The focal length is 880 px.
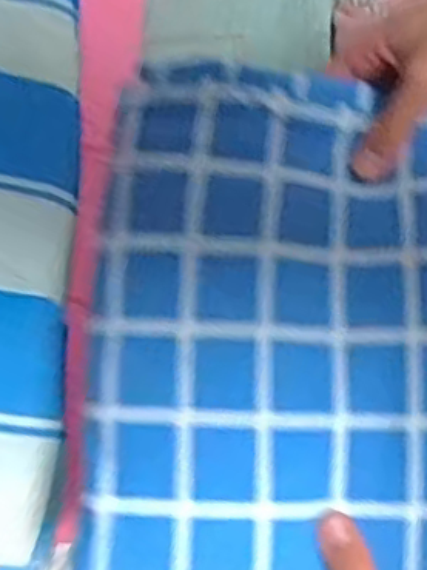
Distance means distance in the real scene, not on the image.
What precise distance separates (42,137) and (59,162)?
0.065 feet

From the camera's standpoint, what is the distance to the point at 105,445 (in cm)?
40.6

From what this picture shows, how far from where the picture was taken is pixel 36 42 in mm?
626

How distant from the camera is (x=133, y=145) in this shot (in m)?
0.431

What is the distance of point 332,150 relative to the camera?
441 millimetres

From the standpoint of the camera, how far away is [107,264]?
1.405 feet

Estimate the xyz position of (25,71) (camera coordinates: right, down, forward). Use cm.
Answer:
(-12.3, -14.2, 61.6)

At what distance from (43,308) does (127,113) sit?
16.8 cm

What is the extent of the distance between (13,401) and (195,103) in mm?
220

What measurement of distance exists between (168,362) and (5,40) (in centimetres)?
31.4

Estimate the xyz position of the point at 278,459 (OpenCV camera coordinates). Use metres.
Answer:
(0.030, 0.079, 0.395)

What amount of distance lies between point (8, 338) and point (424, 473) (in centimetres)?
27.5

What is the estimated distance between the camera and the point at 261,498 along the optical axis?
0.391m

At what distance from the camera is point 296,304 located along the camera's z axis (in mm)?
408

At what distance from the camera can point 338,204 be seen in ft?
1.414

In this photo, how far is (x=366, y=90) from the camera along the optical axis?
1.485ft

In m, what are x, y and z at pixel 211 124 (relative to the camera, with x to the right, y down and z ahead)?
(0.000, -0.077, 0.429)

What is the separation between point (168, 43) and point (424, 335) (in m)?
0.489
